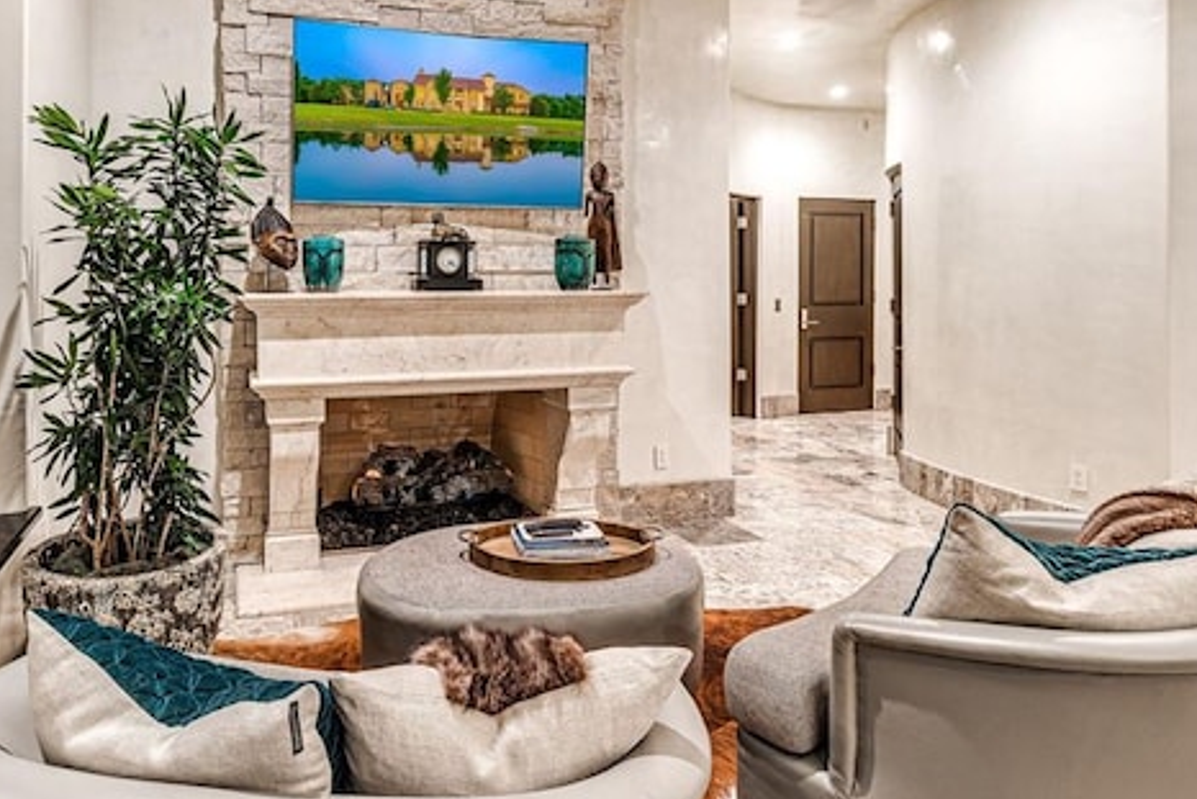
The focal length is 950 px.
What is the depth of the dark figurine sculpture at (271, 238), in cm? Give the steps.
Endpoints: (256, 212), (295, 265)
Real size ~ 28.0 cm
Apparent size = sqrt((295 - 256)**2 + (265 - 212)**2) = 66 px
Distance = focal length * real size / apparent size = 950 * 28.0 / 66 = 403.0 cm
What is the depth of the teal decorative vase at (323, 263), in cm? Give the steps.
Endpoints: (323, 234), (323, 292)
Real size ~ 25.1 cm
Apparent size = 292 - 234 = 58 px
Distance = focal length * real size / apparent size = 950 * 25.1 / 58 = 411.1 cm
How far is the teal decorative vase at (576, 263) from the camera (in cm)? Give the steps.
Endpoints: (574, 234), (574, 290)
Real size ~ 26.8 cm
Apparent size = 290 - 234 = 56 px
Distance = focal length * real size / apparent size = 950 * 26.8 / 56 = 454.6 cm
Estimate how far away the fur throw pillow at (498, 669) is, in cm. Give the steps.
Endpoints: (409, 658), (587, 672)
Real size ~ 22.2 cm
Apparent size = sqrt((587 - 409)**2 + (672 - 658)**2) = 179 px
Distance = focal length * real size / apparent size = 950 * 22.2 / 179 = 117.8 cm
